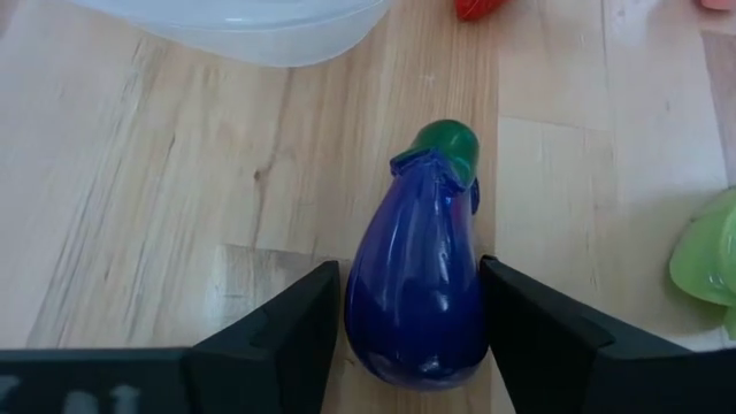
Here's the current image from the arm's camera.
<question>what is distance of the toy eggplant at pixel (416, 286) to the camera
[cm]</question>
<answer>The toy eggplant at pixel (416, 286) sits about 8.5 cm away.</answer>
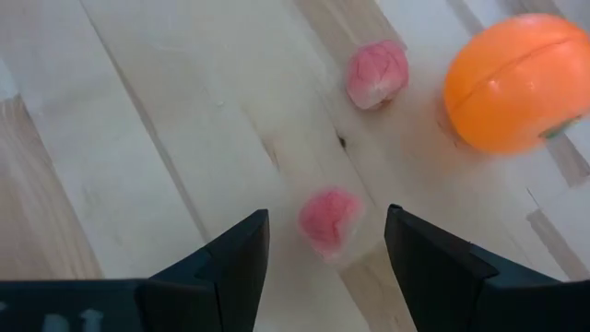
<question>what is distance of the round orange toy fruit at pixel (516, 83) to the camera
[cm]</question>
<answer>The round orange toy fruit at pixel (516, 83) sits about 10.5 cm away.</answer>
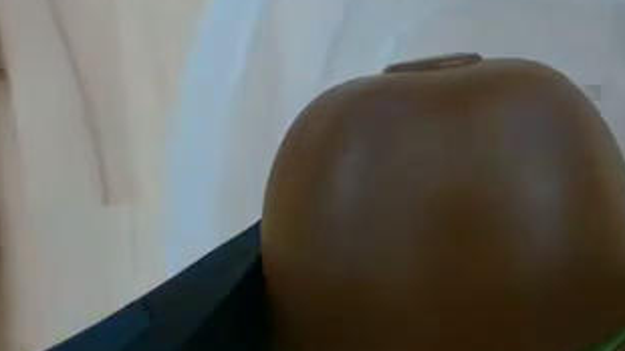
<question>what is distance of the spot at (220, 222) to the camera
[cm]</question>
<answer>The spot at (220, 222) sits about 17.7 cm away.</answer>
